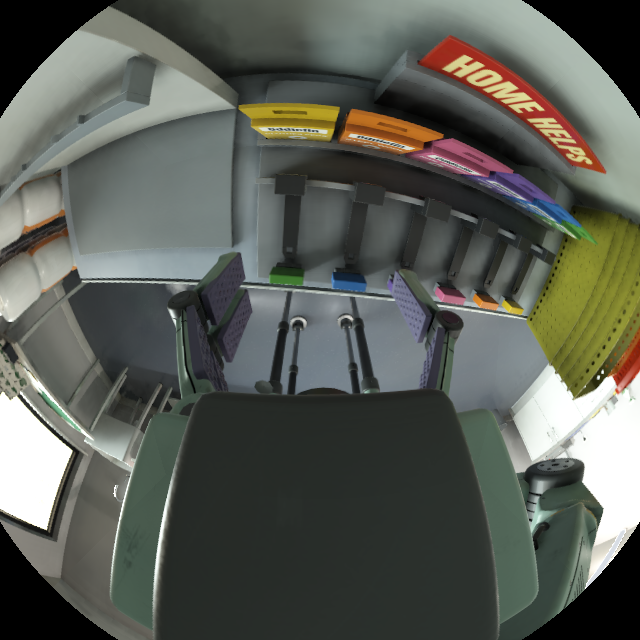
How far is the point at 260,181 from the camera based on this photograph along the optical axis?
0.605ft

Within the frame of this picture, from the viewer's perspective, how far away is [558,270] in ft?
0.82

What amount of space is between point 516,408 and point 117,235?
3775 mm

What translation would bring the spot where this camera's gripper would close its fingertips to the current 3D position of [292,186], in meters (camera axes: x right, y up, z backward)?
(-0.025, 0.103, -0.049)

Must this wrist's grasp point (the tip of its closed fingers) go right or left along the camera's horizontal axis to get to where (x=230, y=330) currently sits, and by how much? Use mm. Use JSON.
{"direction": "left", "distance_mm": 47}

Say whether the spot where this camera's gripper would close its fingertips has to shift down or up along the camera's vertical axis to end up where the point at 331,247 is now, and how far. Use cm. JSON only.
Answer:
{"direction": "up", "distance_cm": 7.1}

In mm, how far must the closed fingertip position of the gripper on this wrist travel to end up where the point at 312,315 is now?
1174

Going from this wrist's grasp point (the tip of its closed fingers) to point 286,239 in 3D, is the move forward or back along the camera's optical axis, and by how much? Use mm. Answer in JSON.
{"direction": "forward", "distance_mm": 119}

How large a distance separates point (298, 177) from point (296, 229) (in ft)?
0.24

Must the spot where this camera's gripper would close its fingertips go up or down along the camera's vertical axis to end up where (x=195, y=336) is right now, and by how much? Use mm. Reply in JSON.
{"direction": "down", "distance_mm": 23}

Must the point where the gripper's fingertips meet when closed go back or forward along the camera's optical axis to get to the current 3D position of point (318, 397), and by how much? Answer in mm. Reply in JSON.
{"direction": "back", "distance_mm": 108}

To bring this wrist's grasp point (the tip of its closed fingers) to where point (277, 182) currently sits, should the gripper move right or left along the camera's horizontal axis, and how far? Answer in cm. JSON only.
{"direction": "left", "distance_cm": 3.8}

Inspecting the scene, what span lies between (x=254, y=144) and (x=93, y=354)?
9.072ft

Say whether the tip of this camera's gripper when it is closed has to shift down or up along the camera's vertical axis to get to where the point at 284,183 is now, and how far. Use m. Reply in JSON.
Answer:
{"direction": "up", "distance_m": 0.105}

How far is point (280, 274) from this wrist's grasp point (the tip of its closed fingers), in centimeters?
13.4

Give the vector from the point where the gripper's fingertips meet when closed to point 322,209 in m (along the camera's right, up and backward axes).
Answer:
(0.003, 0.110, -0.110)

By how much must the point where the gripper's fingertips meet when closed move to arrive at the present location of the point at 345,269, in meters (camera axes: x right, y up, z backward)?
(0.032, 0.046, -0.151)

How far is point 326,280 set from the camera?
29.6 cm

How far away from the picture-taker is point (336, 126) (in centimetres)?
17.3

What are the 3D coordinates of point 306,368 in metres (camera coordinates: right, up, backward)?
(-0.094, -0.338, -1.565)
